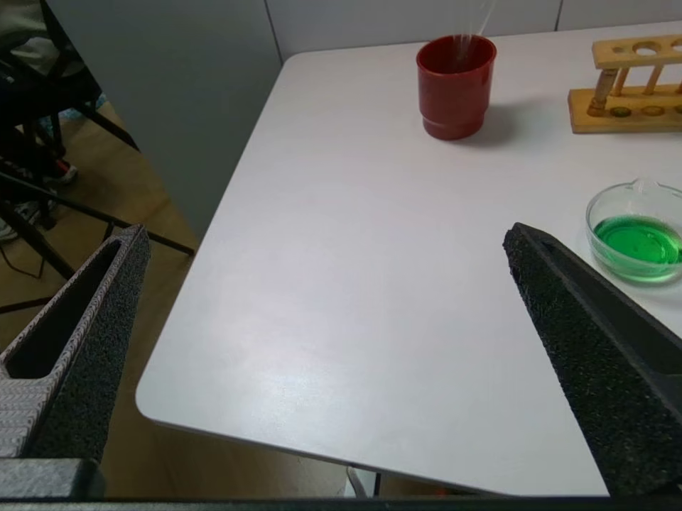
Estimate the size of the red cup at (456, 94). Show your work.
Physical size ≈ 11.3 cm
Edges: (456, 35), (456, 138)
Apparent size = 138 − 35 = 103 px
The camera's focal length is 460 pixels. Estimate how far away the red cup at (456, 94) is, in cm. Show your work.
Distance = focal length × physical size ÷ apparent size = 460 × 11.3 ÷ 103 = 50.5 cm
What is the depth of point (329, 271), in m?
0.459
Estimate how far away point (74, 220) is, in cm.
183.3
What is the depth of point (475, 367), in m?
0.368
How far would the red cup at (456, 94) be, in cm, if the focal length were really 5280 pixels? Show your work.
Distance = focal length × physical size ÷ apparent size = 5280 × 11.3 ÷ 103 = 579.3 cm
